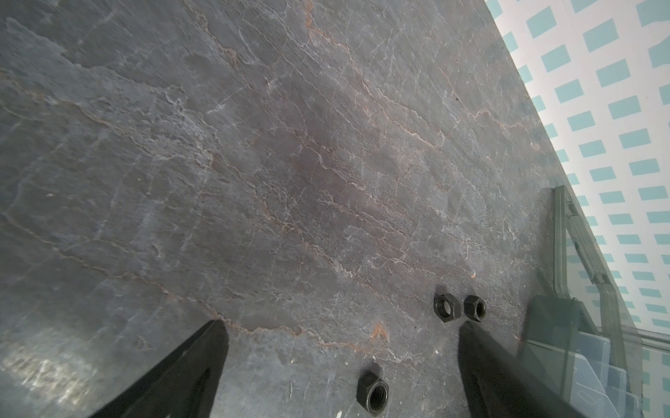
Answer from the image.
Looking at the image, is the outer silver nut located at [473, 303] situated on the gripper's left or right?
right

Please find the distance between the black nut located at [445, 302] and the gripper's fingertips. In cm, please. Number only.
16.9

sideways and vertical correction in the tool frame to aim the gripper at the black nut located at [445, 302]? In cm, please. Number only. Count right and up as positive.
[10.3, -9.3]

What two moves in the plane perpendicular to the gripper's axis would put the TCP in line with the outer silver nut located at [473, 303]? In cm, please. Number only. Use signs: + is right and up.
[13.9, -10.7]

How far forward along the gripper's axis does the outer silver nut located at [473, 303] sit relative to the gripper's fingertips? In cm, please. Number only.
10.7

